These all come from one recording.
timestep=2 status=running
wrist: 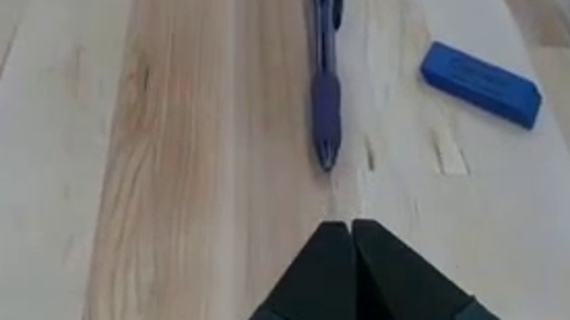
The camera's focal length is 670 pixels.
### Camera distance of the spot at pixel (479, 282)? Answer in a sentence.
Relative to the camera, the spot at pixel (479, 282) sits at a depth of 8.8 inches.

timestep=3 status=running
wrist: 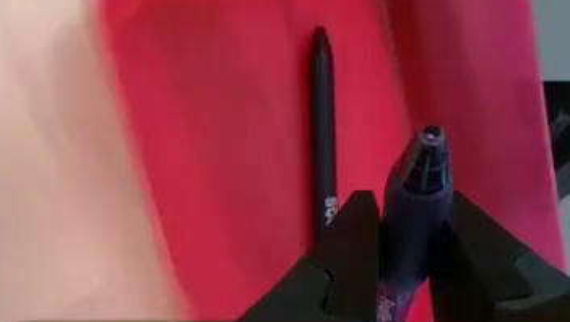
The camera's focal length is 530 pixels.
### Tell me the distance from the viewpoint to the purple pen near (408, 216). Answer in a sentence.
The camera is separated from the purple pen near (408, 216) by 3.3 inches.

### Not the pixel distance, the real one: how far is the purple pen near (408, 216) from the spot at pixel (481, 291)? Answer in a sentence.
The estimated distance from the spot at pixel (481, 291) to the purple pen near (408, 216) is 0.8 inches.

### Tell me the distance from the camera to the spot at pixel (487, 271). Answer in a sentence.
The distance from the camera to the spot at pixel (487, 271) comes out to 2.6 inches.

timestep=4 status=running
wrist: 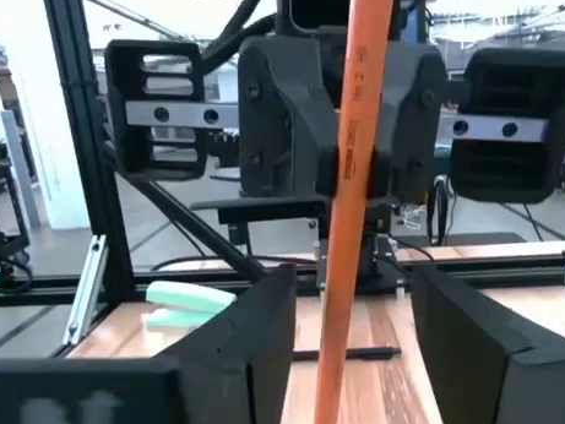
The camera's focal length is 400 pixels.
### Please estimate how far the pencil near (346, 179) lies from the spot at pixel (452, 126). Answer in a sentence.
The distance separating the pencil near (346, 179) and the spot at pixel (452, 126) is roughly 3.5 inches.

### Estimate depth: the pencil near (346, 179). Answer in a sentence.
From the viewpoint of this photo, the pencil near (346, 179) is 3.8 inches away.

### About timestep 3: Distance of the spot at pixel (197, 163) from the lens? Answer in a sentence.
The distance between the lens and the spot at pixel (197, 163) is 7.5 inches.

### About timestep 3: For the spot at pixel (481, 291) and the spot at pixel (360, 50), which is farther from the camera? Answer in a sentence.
Of the spot at pixel (481, 291) and the spot at pixel (360, 50), the one farther from the camera is the spot at pixel (360, 50).

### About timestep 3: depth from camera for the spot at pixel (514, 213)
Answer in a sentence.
From where the picture was taken, the spot at pixel (514, 213) is about 7.7 inches away.

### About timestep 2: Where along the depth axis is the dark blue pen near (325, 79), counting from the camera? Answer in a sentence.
The dark blue pen near (325, 79) appears at a camera distance of 10.7 inches.

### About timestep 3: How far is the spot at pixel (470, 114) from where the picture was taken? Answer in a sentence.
The spot at pixel (470, 114) is at a depth of 7.5 inches.

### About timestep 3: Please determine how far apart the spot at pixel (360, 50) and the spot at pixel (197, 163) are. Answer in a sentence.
Between the spot at pixel (360, 50) and the spot at pixel (197, 163), the distance is 3.1 inches.

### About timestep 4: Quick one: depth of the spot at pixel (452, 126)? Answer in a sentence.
The z-distance from the camera to the spot at pixel (452, 126) is 6.3 inches.

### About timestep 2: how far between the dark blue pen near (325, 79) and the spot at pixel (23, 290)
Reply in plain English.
Straight-line distance, the dark blue pen near (325, 79) to the spot at pixel (23, 290): 5.5 inches.

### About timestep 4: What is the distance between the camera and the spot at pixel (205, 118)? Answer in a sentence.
The picture puts the spot at pixel (205, 118) at a depth of 6.7 inches.

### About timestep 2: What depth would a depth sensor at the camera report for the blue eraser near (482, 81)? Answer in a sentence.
The camera sees the blue eraser near (482, 81) at a depth of 11.0 inches.

